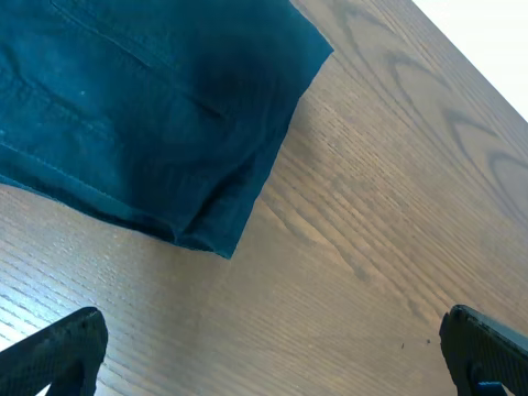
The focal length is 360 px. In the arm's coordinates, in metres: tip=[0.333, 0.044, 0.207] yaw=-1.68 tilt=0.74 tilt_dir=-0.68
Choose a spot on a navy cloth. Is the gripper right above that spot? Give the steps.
Navy cloth: at (117, 100)
Spot straight below the gripper: (154, 275)
Gap right in the picture ~ -0.039 m
Gap up in the picture ~ 0.124 m
Picture right, in the arm's axes = (cos(yaw), sin(yaw)) = (cos(-1.68), sin(-1.68)) = (-0.109, -0.994)
Picture up, in the arm's axes = (-sin(yaw), cos(yaw)) = (0.994, -0.109)
Move = gap right * picture right + gap up * picture up = -0.039 * (-0.109, -0.994) + 0.124 * (0.994, -0.109) = (0.128, 0.025) m
Target = tip + move = (0.333, 0.044) + (0.128, 0.025) = (0.461, 0.069) m
Length of the move = sqrt(0.128**2 + 0.025**2) = 0.130 m
Lined up (within 0.02 m)? 0.130 >= 0.02, so no
